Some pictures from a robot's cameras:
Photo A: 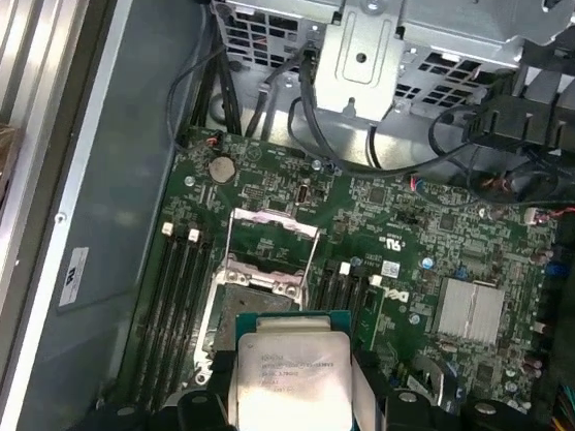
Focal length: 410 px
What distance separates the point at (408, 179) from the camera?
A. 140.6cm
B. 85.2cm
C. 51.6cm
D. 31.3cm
D. 31.3cm
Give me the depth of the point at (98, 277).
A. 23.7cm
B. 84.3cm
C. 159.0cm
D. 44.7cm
A. 23.7cm
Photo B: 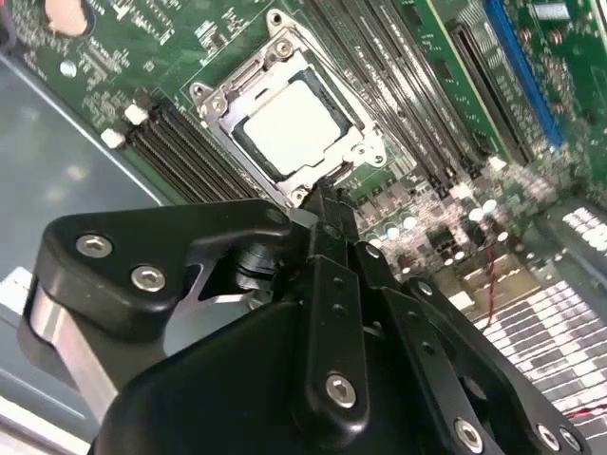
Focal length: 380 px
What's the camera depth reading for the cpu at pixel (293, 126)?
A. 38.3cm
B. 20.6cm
B. 20.6cm
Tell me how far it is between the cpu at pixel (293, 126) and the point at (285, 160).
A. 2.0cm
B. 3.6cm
A. 2.0cm
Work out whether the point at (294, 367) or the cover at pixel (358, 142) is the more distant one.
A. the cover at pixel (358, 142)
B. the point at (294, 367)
A. the cover at pixel (358, 142)
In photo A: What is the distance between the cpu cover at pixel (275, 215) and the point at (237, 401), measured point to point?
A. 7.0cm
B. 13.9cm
B. 13.9cm
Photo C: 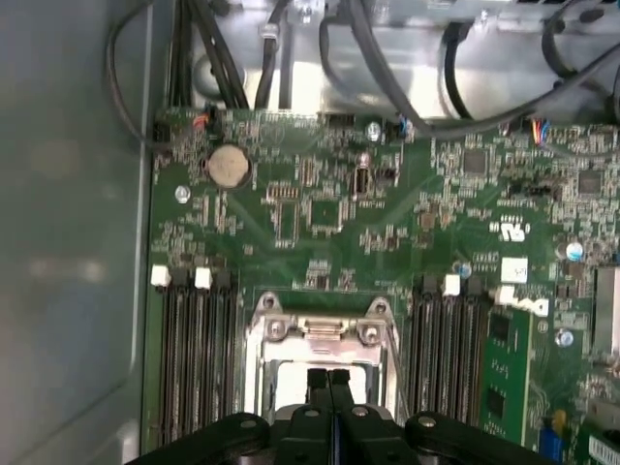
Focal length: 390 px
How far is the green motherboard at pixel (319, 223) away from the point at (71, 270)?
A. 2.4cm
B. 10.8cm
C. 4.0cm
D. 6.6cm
B. 10.8cm
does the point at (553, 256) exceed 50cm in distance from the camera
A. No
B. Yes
A. No
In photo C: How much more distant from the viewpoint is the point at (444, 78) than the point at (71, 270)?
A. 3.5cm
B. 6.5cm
B. 6.5cm
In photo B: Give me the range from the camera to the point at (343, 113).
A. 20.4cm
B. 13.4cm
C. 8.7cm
A. 20.4cm
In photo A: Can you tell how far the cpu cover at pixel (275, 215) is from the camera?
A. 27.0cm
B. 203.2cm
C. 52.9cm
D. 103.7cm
A. 27.0cm
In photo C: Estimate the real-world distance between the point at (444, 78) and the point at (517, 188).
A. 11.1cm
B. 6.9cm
B. 6.9cm
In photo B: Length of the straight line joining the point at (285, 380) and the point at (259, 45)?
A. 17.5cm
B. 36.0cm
A. 17.5cm
